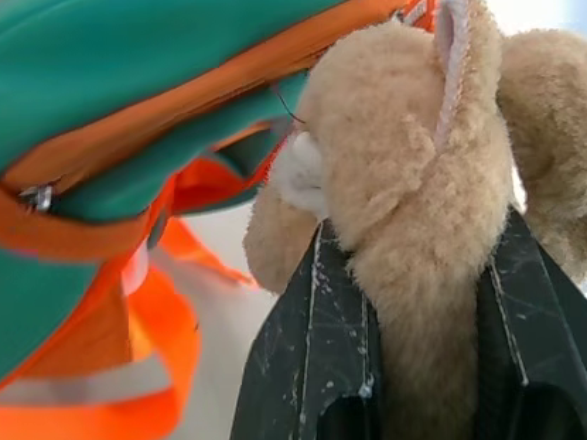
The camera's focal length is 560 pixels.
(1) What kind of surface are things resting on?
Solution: A plain, pale white or grey surface
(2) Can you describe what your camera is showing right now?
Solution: A tan plush animal is held between my black gripper fingers, next to a teal bag with orange trim and straps on a pale surface.
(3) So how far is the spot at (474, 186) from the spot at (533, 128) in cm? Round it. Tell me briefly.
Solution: Roughly 2 centimeters.
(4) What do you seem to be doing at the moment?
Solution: Moving a plush toy by a bag
